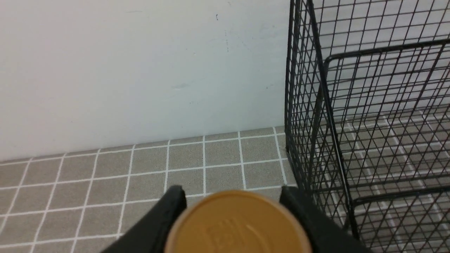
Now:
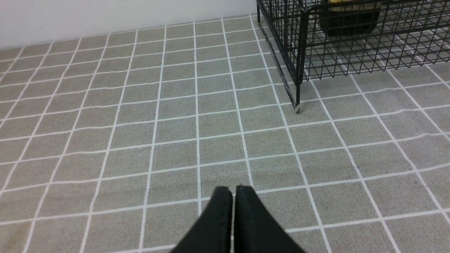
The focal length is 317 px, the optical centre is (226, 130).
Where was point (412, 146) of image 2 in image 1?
out of view
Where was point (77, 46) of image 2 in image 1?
[58, 173]
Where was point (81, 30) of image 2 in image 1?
[64, 146]
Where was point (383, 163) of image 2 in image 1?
out of view
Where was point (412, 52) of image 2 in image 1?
out of view
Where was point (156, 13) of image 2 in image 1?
[157, 130]
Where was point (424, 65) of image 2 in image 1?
out of view
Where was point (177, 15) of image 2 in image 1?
[183, 131]
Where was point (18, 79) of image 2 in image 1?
out of view
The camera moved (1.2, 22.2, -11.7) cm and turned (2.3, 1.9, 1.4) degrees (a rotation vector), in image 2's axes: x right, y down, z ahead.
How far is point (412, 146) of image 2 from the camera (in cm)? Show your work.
Same point in image 1: out of view, so can't triangulate
Estimated depth ≈ 31.1 cm
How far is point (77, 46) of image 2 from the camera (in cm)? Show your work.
Same point in image 1: (58, 173)
Lens distortion: small
Corrected for the turn = (58, 173) rotated by (-2.3, -1.9, -1.4) degrees = (44, 191)
Shift in y = 191 − 46 = 145 px
Pixels from centre = 191 − 130 = 61 px
Depth = (focal length × move down − pixels from centre × move ahead) ÷ shift = (317 × 22.2 − 61 × (-11.7)) ÷ 145 = (7037.4 − (-713.7)) ÷ 145 = 7751.1 ÷ 145 = 53.5 cm
